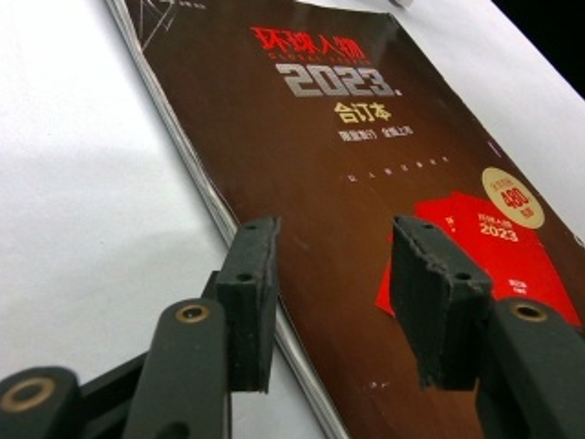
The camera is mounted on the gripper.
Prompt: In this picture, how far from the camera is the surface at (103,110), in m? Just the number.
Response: 0.141

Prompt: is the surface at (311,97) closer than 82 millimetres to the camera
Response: No.

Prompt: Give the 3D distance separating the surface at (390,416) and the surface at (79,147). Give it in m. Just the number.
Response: 0.128

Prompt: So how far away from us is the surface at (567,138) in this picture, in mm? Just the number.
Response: 350

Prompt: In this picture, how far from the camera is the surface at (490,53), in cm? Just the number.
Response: 38.9

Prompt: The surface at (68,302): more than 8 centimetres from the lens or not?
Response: Yes.

